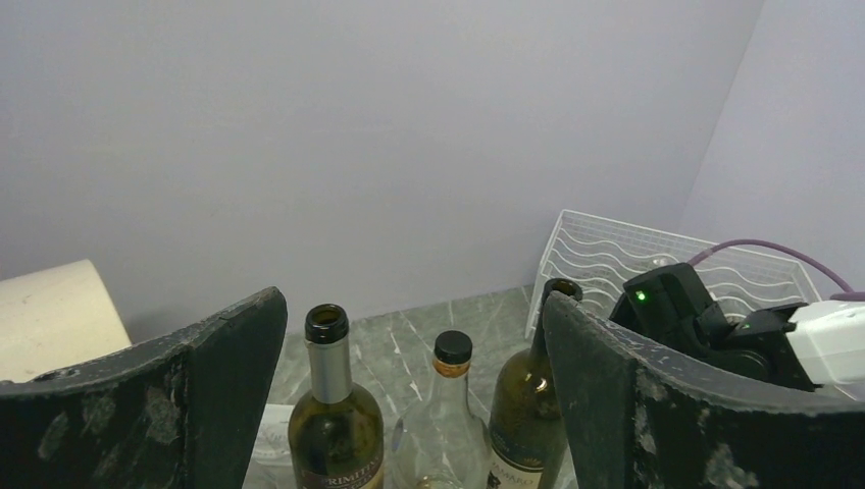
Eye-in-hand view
Question: Before I do anything, I need to know how wide the black cap @ (x=452, y=350) is. Measure in millimeters. Number only.
Answer: 27

Question: If you stretched a string from the black cap @ (x=452, y=350) straight to the wine bottle @ (x=440, y=445), how long would it be? Measure in millimeters. Number only.
Answer: 97

